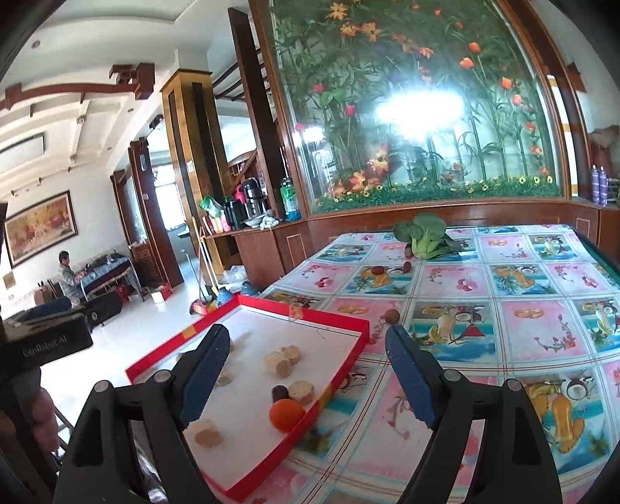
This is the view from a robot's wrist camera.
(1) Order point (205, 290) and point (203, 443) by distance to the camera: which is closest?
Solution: Point (203, 443)
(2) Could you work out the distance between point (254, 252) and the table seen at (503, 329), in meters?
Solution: Approximately 1.67 metres
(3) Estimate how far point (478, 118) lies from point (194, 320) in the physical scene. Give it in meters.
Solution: Approximately 2.75 metres
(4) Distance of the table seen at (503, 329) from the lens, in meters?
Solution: Approximately 0.22 metres
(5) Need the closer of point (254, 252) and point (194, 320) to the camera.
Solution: Point (254, 252)
